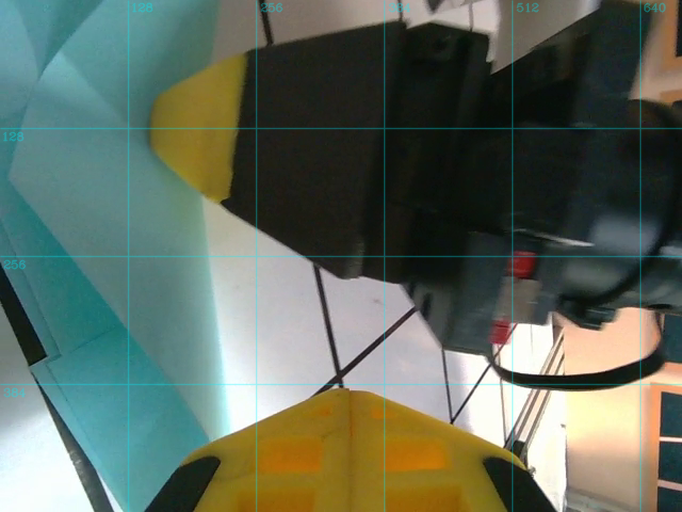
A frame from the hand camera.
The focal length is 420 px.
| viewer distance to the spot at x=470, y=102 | 10 cm |
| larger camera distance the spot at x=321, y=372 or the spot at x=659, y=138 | The spot at x=321, y=372 |
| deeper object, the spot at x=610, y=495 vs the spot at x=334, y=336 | The spot at x=610, y=495 |
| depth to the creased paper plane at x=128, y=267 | 12 cm |
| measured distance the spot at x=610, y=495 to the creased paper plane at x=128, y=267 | 76 cm |
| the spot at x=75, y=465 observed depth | 11 cm |
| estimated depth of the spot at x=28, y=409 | 10 cm |
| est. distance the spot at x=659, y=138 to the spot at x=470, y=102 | 5 cm |
